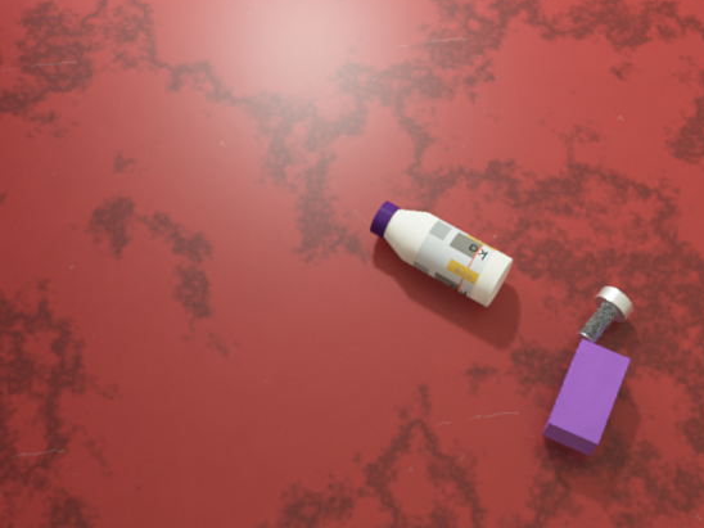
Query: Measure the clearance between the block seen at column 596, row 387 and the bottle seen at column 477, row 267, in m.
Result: 0.08 m
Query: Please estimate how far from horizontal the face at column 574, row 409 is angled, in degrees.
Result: 0 degrees
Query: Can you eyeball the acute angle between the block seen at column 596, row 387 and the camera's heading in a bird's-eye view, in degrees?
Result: 27 degrees
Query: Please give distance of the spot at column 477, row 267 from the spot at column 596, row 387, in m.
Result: 0.13 m
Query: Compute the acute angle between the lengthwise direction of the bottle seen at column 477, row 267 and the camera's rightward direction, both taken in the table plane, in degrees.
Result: 32 degrees
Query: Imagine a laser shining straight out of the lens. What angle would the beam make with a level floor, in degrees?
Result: 67 degrees
